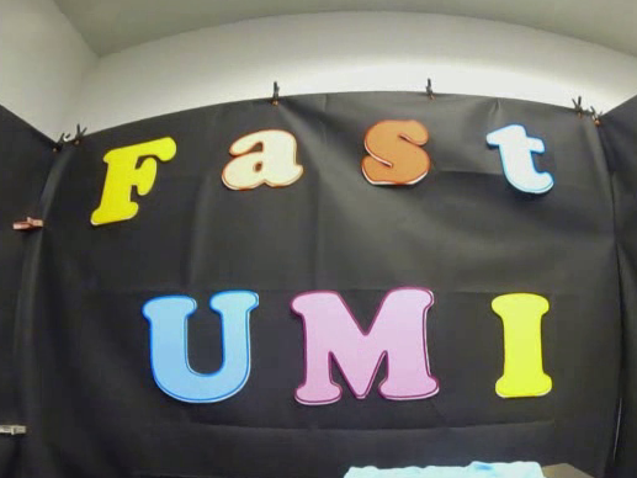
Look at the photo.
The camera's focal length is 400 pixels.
Relative to the camera, the spot at (300, 113) sits at a depth of 126.6 cm.
The spot at (452, 168) and the spot at (481, 208) are 16.9 cm apart.
Looking through the camera, the spot at (452, 168) is about 112.7 cm away.
The estimated depth of the spot at (414, 234) from the camera is 103.9 cm.
As far as I can tell, the spot at (356, 164) is 115.5 cm from the camera.
Looking at the spot at (563, 382) and the spot at (481, 208), the one further back is the spot at (481, 208).
distance from the spot at (414, 234) to the spot at (563, 382) is roughly 58.8 cm
The distance from the camera to the spot at (620, 276) is 91.3 cm.
